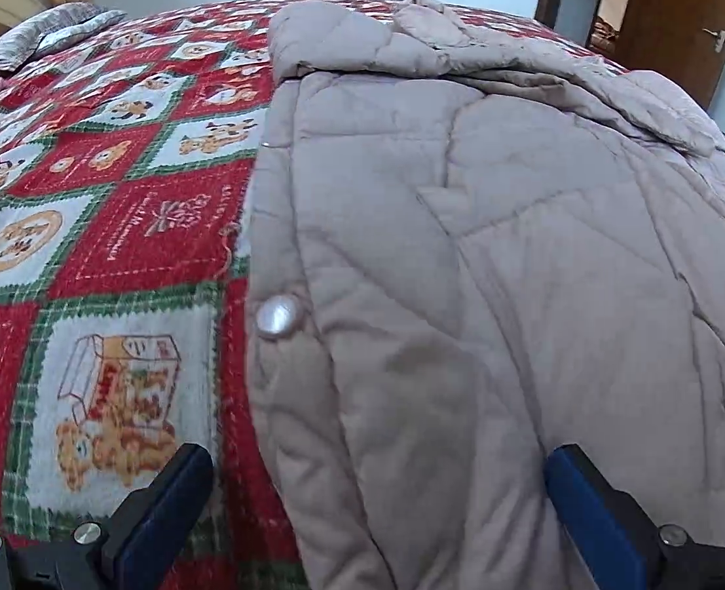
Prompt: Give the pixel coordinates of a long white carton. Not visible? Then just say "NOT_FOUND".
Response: NOT_FOUND

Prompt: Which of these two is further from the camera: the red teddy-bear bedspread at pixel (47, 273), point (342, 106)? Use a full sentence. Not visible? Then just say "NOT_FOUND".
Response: Between the red teddy-bear bedspread at pixel (47, 273) and point (342, 106), the more distant from the lens is point (342, 106).

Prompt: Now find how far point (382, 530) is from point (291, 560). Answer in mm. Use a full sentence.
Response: A straight line from point (291, 560) to point (382, 530) would be 29 mm long.

